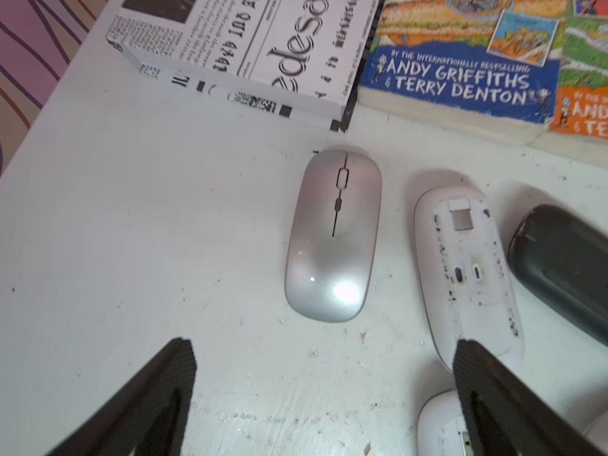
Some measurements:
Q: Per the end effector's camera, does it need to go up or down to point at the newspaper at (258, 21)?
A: up
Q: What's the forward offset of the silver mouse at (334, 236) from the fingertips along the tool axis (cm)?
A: 9.6
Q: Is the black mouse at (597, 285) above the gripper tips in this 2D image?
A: yes
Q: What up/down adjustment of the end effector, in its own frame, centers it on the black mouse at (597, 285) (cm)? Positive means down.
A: 3.9
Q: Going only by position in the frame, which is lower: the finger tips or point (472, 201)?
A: the finger tips
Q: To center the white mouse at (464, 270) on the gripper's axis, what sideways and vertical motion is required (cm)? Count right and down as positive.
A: 8.3, 3.6
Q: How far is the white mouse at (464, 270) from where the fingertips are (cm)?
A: 12.1
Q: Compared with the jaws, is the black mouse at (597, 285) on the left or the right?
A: right
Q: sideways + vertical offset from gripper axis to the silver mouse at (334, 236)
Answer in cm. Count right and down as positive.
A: 0.1, 2.2
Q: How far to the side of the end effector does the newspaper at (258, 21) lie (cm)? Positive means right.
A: -5.3
